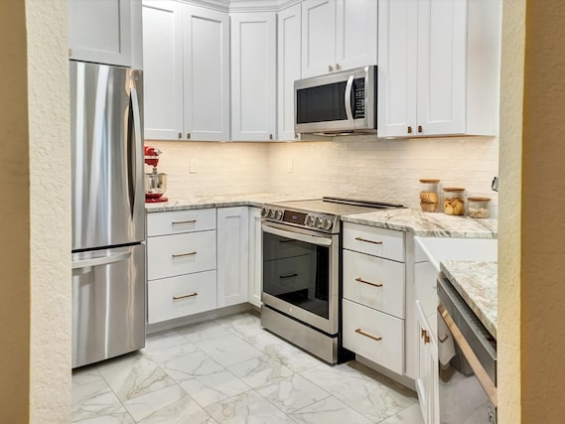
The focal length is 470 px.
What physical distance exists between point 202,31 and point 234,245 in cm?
167

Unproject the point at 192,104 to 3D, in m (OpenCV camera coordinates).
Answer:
(-0.69, -0.82, 3.63)

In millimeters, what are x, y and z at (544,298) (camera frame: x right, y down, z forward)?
(428, 141, 757)

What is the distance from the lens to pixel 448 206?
110 inches

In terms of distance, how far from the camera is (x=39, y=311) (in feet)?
2.37

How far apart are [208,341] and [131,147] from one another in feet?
4.60

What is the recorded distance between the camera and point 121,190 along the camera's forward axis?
2.80 m

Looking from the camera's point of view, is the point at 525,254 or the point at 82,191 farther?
the point at 82,191

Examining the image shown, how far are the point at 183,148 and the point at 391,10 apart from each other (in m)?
1.95

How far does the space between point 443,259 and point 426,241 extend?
1.56ft

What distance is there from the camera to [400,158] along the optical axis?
3.20 meters

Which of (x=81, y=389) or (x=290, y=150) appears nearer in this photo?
(x=81, y=389)

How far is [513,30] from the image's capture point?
2.55ft

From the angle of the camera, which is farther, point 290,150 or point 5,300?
point 290,150

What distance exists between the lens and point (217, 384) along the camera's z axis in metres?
2.62

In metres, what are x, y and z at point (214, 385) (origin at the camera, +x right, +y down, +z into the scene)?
(-0.37, 0.96, 2.61)

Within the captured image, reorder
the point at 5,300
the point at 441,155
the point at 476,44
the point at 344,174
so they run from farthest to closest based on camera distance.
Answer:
the point at 344,174, the point at 441,155, the point at 476,44, the point at 5,300

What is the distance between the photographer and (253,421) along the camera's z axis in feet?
7.36

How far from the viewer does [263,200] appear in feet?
12.1

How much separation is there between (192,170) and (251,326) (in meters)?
1.38

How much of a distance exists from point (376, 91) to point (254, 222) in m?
1.35

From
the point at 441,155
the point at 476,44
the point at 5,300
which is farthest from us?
the point at 441,155

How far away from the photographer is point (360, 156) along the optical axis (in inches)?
137
